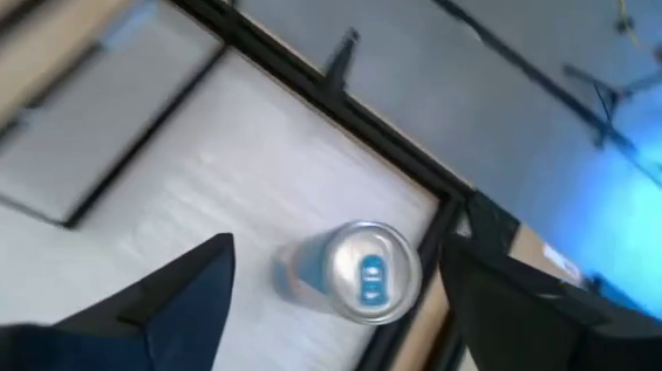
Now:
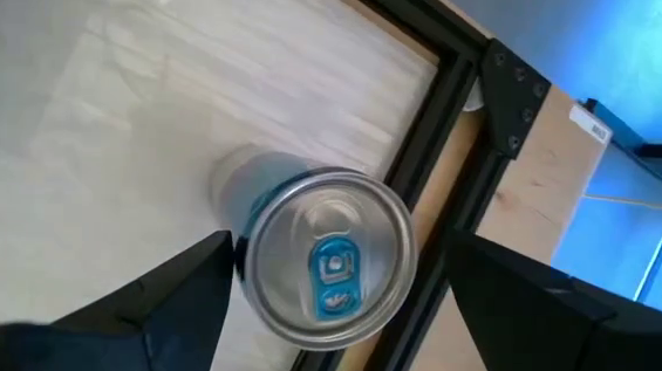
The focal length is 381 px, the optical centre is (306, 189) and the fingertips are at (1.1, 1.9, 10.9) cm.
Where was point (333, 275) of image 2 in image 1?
[370, 279]
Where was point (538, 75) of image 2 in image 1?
[509, 216]
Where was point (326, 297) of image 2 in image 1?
[366, 292]
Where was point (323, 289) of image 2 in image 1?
[364, 287]
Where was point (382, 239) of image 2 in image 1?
[399, 267]
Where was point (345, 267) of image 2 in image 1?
[377, 275]
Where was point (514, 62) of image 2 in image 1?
[492, 206]
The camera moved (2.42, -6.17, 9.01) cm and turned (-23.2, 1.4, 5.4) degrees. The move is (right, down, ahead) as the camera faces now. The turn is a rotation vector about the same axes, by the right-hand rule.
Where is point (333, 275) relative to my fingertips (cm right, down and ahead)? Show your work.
In image 1: (370, 279)
Lens distortion: small
Corrected for the turn = (370, 279) rotated by (23.2, -1.4, -5.4) degrees = (361, 117)
Disparity in y = 117 - 275 = -158 px
Pixels from centre = 117 - 189 = -72 px
Depth = (focal length · move down - pixels from centre · move ahead) / disparity = (381 · (-6.17) - (-72) · 9.01) / (-158) = (-2350.77 - (-648.72)) / (-158) = -1702.05 / (-158) = 10.8 cm
Right of the camera = (x - centre x) · depth / focal length = (333 - 306) · 10.8 / 381 = 0.8 cm
Down from the camera = (y - centre y) · depth / focal length = (275 - 189) · 10.8 / 381 = 2.4 cm
From the fingertips = (right, down, depth) - fingertips = (0.8, 2.4, 10.8) - (1.1, 1.9, 10.9) = (-0.3, 0.5, -0.1) cm
Between the fingers? yes
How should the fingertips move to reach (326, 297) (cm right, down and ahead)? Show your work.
In image 1: (366, 292)
Lens distortion: small
Corrected for the turn = (366, 292) rotated by (23.2, -1.4, -5.4) degrees = (357, 130)
Disparity in y = 130 - 297 = -167 px
Pixels from centre = 130 - 189 = -59 px
Depth = (focal length · move down - pixels from centre · move ahead) / disparity = (381 · (-6.17) - (-59) · 9.01) / (-167) = (-2350.77 - (-531.59)) / (-167) = -1819.18 / (-167) = 10.9 cm
Right of the camera = (x - centre x) · depth / focal length = (326 - 306) · 10.9 / 381 = 0.6 cm
Down from the camera = (y - centre y) · depth / focal length = (297 - 189) · 10.9 / 381 = 3.1 cm
From the fingertips = (right, down, depth) - fingertips = (0.6, 3.1, 10.9) - (1.1, 1.9, 10.9) = (-0.5, 1.2, 0.0) cm
Between the fingers? maybe
